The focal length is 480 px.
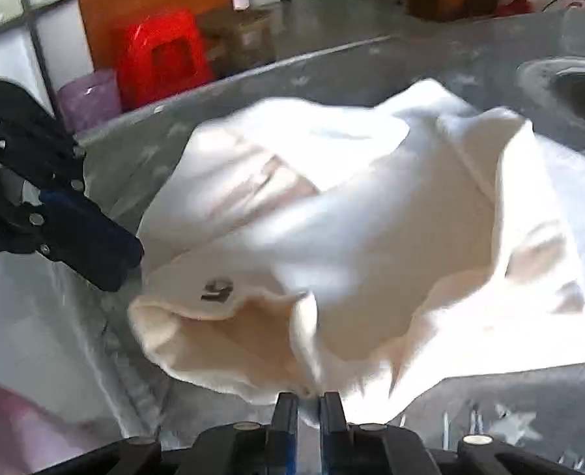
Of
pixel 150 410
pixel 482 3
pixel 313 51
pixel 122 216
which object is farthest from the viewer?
pixel 482 3

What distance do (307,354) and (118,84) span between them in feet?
6.494

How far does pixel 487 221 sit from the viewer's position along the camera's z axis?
10.81 inches

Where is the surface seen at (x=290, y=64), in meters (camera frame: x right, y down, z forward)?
(-0.004, -0.209, 0.556)

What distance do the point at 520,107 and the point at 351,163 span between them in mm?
231

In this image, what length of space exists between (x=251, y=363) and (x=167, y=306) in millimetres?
42

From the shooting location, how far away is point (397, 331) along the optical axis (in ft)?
0.693

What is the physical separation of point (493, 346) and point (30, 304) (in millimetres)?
1435

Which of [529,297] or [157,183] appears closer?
[529,297]

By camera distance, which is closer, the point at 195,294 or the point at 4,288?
the point at 195,294

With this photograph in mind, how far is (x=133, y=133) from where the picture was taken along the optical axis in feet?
1.438

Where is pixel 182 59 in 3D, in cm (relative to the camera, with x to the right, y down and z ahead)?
(-44.7, -72.9, 184.2)

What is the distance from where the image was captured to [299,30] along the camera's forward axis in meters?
3.144

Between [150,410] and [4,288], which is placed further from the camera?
[4,288]

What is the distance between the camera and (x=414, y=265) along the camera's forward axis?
0.255 metres

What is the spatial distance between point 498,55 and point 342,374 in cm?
56.5

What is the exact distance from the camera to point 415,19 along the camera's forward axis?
3237mm

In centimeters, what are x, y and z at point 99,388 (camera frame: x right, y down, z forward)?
(-9.6, 7.3, 21.7)

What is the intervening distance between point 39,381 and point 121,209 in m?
1.003

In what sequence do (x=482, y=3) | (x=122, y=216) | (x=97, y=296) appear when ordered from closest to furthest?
(x=97, y=296) → (x=122, y=216) → (x=482, y=3)

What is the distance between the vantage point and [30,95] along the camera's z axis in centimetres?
24.3

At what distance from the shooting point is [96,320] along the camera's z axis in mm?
254

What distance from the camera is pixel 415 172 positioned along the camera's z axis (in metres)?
0.323
